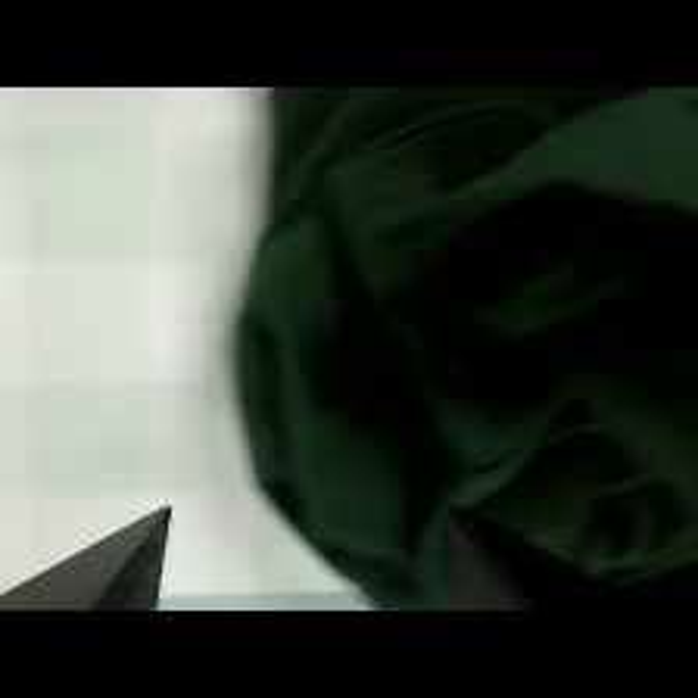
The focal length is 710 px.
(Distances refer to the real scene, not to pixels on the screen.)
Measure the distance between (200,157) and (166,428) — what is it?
9.4cm

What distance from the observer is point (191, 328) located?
9.78 inches

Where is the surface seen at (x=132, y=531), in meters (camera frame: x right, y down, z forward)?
(-0.042, 0.035, 0.175)

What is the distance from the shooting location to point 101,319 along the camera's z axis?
0.803 feet

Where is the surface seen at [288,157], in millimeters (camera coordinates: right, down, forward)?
(-5, -74, 229)

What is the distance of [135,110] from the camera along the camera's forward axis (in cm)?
22.8

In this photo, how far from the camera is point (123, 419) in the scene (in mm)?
254

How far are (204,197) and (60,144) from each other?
4.8 cm

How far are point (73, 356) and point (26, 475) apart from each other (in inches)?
1.87

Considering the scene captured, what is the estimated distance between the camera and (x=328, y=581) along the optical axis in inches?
11.02

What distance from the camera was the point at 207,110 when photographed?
0.753 feet

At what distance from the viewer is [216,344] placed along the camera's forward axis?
0.822ft

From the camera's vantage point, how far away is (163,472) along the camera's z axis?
26.1 cm

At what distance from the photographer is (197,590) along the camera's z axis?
27.6 cm

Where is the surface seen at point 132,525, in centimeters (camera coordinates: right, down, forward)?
(-4.3, 3.4, 17.9)

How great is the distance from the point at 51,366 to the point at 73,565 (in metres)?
0.11

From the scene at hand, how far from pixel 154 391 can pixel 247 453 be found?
1.58 inches

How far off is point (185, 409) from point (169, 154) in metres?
0.09
